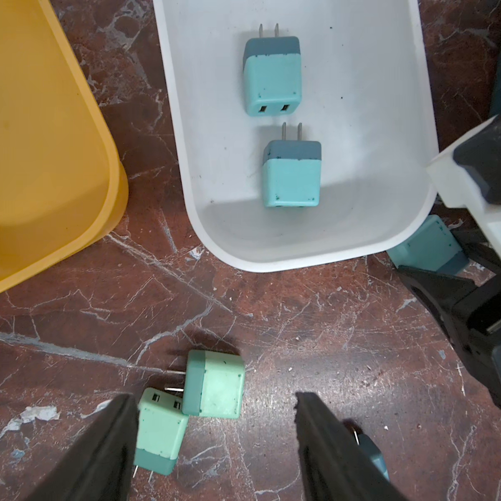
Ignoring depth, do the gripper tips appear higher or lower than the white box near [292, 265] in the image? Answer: lower
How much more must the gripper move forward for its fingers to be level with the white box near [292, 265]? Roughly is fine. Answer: 4 inches
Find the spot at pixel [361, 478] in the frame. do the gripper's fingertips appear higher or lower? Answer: higher
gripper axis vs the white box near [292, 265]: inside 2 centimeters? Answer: no
